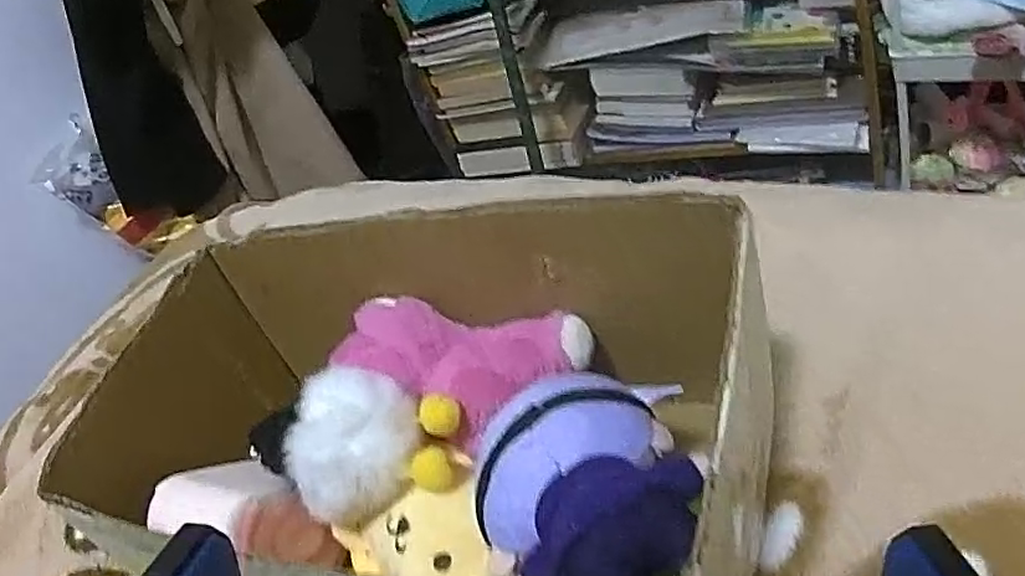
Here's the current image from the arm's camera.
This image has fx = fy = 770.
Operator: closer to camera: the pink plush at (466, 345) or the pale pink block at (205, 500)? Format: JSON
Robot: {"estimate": "pale pink block"}
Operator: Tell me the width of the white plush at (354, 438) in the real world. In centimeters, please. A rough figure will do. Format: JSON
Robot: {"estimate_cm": 5}
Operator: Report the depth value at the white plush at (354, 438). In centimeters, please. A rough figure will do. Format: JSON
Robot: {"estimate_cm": 26}
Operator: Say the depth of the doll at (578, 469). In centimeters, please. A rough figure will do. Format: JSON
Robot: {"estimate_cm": 21}
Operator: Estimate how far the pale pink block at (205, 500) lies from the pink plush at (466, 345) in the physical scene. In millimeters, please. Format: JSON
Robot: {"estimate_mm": 118}
